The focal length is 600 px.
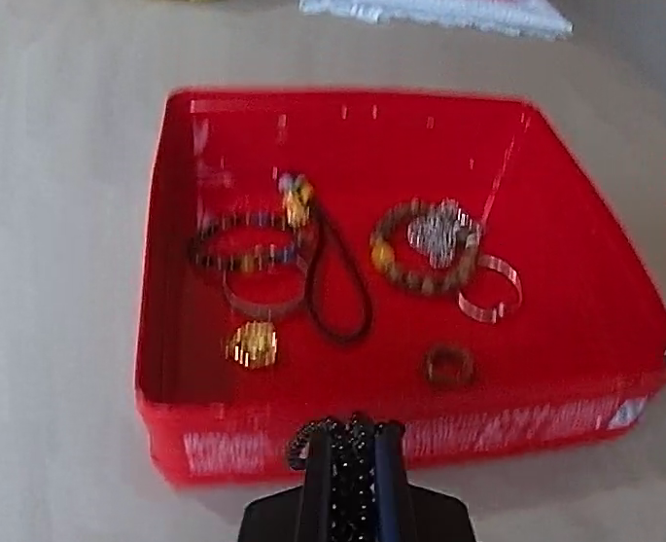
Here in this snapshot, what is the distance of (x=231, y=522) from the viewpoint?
0.240 m

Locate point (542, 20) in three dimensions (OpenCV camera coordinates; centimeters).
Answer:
(26.3, -32.0, 68.0)

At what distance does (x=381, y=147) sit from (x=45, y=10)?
45.9 centimetres

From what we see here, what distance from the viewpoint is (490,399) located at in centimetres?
22.8

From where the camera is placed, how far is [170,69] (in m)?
0.498

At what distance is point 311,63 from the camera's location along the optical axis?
1.751 ft

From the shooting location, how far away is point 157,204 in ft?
0.942

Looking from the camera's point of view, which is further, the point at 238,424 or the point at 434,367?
the point at 434,367

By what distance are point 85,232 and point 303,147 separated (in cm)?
15.5

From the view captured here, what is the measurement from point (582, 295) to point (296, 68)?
32.7 centimetres

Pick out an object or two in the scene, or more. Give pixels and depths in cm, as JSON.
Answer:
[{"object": "open red plastic tray", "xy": [585, 254], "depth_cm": 34.0}, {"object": "folded white towel", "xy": [451, 5], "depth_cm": 64.7}]

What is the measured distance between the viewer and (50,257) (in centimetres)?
33.1

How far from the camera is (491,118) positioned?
1.313 ft

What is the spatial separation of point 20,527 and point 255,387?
0.134 meters

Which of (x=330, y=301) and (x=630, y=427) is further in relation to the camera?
(x=330, y=301)

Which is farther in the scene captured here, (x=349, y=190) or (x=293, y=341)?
(x=349, y=190)

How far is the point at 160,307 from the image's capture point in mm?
266

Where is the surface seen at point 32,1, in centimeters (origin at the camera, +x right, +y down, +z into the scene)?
(-36.2, -32.6, 60.1)
